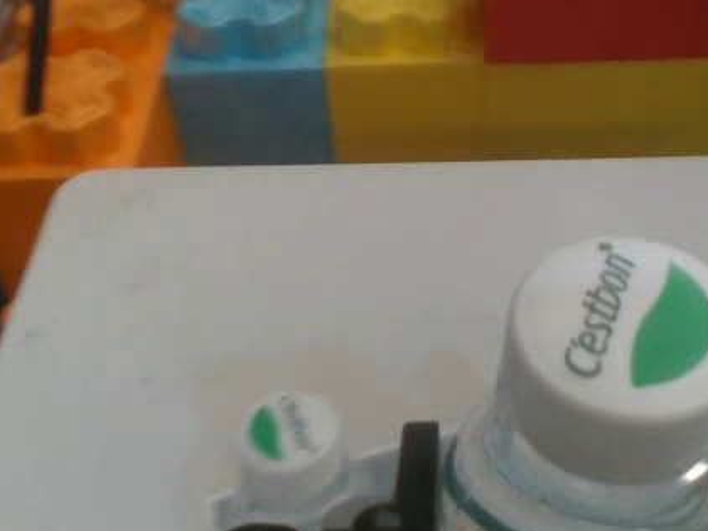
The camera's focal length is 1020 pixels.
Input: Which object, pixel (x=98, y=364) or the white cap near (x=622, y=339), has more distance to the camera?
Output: Of pixel (x=98, y=364) and the white cap near (x=622, y=339), the more remote from the camera is pixel (x=98, y=364).
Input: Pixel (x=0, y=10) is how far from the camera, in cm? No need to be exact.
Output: Seen from the camera, pixel (x=0, y=10) lies at a depth of 99 cm.
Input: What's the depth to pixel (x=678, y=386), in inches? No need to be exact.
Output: The estimated depth of pixel (x=678, y=386) from the camera is 5 in.
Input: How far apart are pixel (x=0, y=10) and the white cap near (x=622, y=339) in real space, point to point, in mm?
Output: The straight-line distance between pixel (x=0, y=10) and the white cap near (x=622, y=339) is 956 mm.
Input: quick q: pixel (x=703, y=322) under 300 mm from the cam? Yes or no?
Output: Yes
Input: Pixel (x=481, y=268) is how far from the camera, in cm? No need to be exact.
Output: The estimated depth of pixel (x=481, y=268) from the camera is 61 cm.
